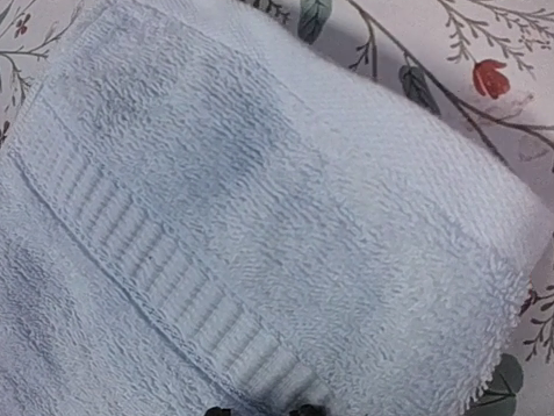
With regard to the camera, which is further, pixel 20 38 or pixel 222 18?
pixel 20 38

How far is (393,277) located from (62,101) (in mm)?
109

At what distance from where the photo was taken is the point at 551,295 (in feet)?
0.264

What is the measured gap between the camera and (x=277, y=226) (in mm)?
91

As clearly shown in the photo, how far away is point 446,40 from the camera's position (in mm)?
96

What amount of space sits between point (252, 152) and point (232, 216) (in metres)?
0.016

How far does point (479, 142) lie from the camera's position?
0.091 m

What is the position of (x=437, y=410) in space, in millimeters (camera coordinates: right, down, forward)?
(36, 44, 75)

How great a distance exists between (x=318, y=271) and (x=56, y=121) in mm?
92

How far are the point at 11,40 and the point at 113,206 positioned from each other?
0.144 metres

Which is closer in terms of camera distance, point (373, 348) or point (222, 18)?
point (373, 348)

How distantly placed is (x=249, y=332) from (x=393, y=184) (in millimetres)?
47

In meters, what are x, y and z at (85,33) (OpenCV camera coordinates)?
(-0.065, -0.061, 0.116)

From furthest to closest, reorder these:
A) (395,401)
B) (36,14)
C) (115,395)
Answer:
(36,14) > (115,395) > (395,401)

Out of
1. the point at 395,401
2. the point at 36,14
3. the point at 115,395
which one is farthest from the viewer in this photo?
the point at 36,14

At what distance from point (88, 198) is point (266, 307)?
6.0cm

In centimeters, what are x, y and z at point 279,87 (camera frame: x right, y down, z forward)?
(0.1, -3.0, 9.6)

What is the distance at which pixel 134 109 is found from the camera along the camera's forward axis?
0.344ft

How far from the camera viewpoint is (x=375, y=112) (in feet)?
0.277

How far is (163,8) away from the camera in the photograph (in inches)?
4.33

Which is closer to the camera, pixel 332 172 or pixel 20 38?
pixel 332 172

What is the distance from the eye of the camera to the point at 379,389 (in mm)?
79

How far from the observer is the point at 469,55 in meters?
0.094
